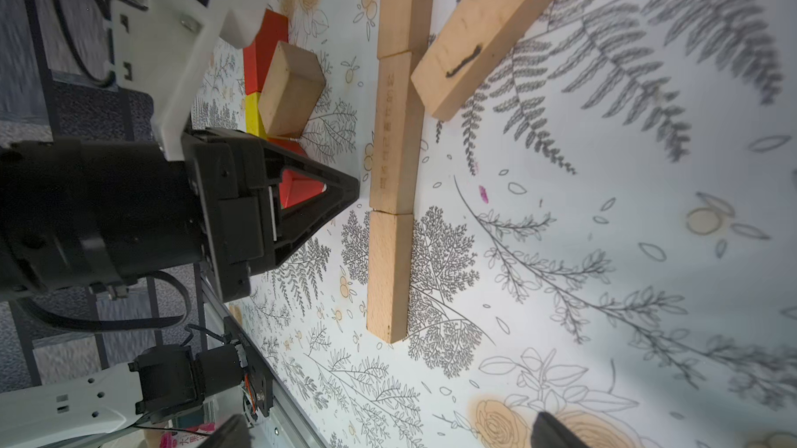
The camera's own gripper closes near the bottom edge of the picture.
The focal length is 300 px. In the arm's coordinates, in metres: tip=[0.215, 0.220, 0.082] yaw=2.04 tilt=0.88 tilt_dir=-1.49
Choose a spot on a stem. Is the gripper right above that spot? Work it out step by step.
Stem: at (392, 187)
Where the gripper would land: (502, 355)
Gap right in the picture ~ -0.060 m
Gap up in the picture ~ 0.076 m
Picture right, in the arm's axes = (cos(yaw), sin(yaw)) = (cos(2.04), sin(2.04)) = (-0.452, 0.892)
Picture up, in the arm's axes = (-sin(yaw), cos(yaw)) = (-0.892, -0.452)
Move = gap right * picture right + gap up * picture up = -0.060 * (-0.452, 0.892) + 0.076 * (-0.892, -0.452) = (-0.041, -0.088) m
Target = tip + move = (0.215, 0.220) + (-0.041, -0.088) = (0.174, 0.132) m
Length of the move = sqrt((-0.041)**2 + (-0.088)**2) = 0.097 m
Lined up (within 0.02 m)? 0.097 >= 0.02, so no
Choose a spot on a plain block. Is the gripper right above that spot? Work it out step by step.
Plain block: at (291, 93)
Where the gripper would land: (502, 355)
Gap right in the picture ~ -0.160 m
Gap up in the picture ~ 0.145 m
Picture right, in the arm's axes = (cos(yaw), sin(yaw)) = (cos(2.04), sin(2.04)) = (-0.452, 0.892)
Picture up, in the arm's axes = (-sin(yaw), cos(yaw)) = (-0.892, -0.452)
Move = gap right * picture right + gap up * picture up = -0.160 * (-0.452, 0.892) + 0.145 * (-0.892, -0.452) = (-0.057, -0.208) m
Target = tip + move = (0.215, 0.220) + (-0.057, -0.208) = (0.158, 0.012) m
Length of the move = sqrt((-0.057)**2 + (-0.208)**2) = 0.216 m
Lined up (within 0.02 m)? 0.216 >= 0.02, so no
